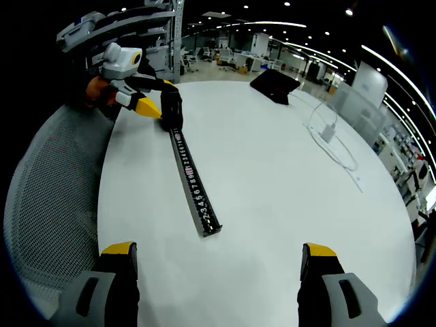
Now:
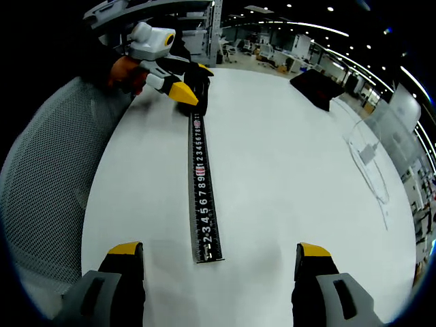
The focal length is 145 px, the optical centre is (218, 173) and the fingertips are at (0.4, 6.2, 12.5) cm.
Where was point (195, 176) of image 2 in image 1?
[186, 175]
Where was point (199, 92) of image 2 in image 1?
[175, 109]
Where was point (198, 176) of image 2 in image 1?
[188, 175]
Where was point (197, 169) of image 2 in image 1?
[186, 170]
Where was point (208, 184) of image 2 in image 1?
[197, 179]
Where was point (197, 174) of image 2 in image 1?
[187, 174]
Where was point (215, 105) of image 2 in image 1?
[189, 119]
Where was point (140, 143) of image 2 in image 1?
[131, 162]
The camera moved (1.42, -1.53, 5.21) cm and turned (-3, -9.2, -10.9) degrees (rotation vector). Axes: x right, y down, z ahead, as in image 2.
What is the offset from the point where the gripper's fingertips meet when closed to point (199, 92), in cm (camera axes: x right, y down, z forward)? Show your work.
Same point in image 1: (175, 109)
Lens distortion: too large to triangulate
Depth: about 22.8 cm
Right of the camera: about -3.4 cm
Down from the camera: about -14.6 cm
Offset = (right, down, depth) - fingertips = (-3.4, -14.6, 22.8) - (0.4, 6.2, 12.5) = (-3.8, -20.8, 10.3) cm
If I closed now, would that point be between the fingertips? no
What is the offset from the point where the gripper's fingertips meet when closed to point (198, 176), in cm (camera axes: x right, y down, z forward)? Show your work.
Same point in image 1: (188, 175)
Lens distortion: small
Corrected for the turn = (188, 175) rotated by (3, 9.2, 10.9) degrees = (212, 164)
Disparity in x = 212 - 198 = 14 px
Pixels from centre = 212 - 218 = -6 px
Depth = (focal length * move right - pixels from centre * move ahead) / disparity = (145 * 1.42 - (-6) * 5.21) / 14 = (205.9 - (-31.26)) / 14 = 237.16 / 14 = 16.9 cm
Right of the camera = (x - centre x) * depth / focal length = (198 - 218) * 16.9 / 145 = -2.3 cm
Down from the camera = (y - centre y) * depth / focal length = (176 - 173) * 16.9 / 145 = 0.3 cm
Offset = (right, down, depth) - fingertips = (-2.3, 0.3, 16.9) - (0.4, 6.2, 12.5) = (-2.7, -5.9, 4.4) cm
If I closed now, would that point be between the fingertips? no
